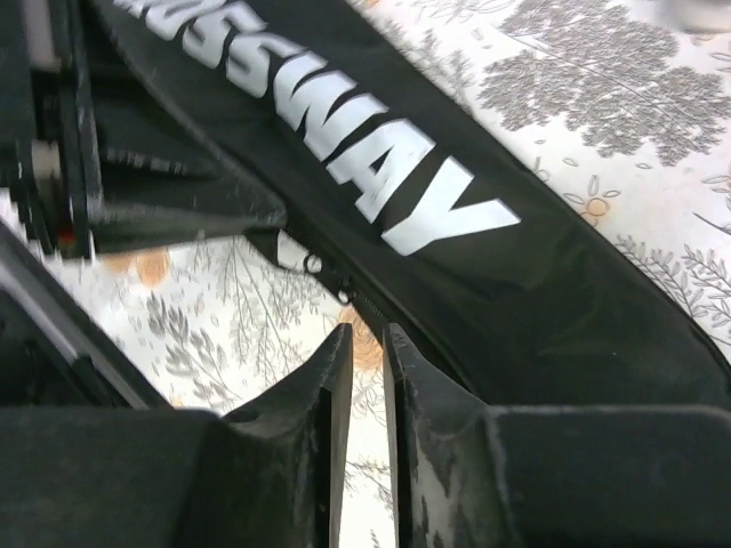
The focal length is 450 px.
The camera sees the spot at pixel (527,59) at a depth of 248 mm.
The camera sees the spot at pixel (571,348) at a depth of 196 mm.
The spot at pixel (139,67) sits 178 mm from the camera.
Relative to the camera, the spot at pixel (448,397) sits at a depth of 86 mm.
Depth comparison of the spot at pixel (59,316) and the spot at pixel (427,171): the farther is the spot at pixel (59,316).
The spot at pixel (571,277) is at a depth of 201 mm.
